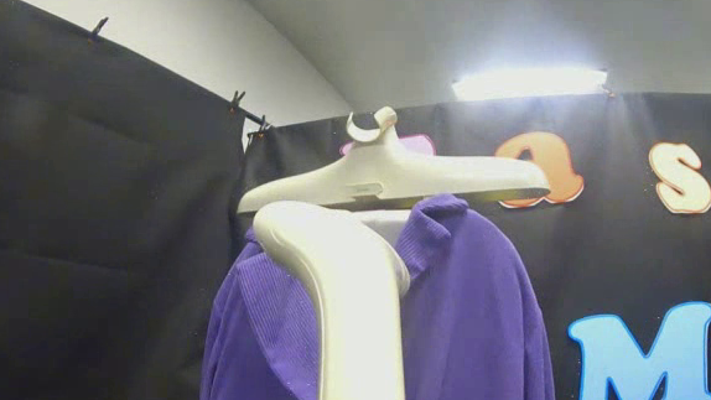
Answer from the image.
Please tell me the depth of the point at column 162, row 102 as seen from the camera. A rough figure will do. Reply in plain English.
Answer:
The camera is separated from the point at column 162, row 102 by 4 feet.
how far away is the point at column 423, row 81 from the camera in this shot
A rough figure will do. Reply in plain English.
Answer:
Measured from the camera, the point at column 423, row 81 is 11 feet away.
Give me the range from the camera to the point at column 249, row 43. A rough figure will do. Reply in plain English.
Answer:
The camera sees the point at column 249, row 43 at a depth of 8 feet.
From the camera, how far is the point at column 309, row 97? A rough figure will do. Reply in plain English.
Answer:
From the viewpoint of this photo, the point at column 309, row 97 is 10 feet away.
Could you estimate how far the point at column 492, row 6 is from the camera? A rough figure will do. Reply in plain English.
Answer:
The point at column 492, row 6 appears at a camera distance of 7 feet.
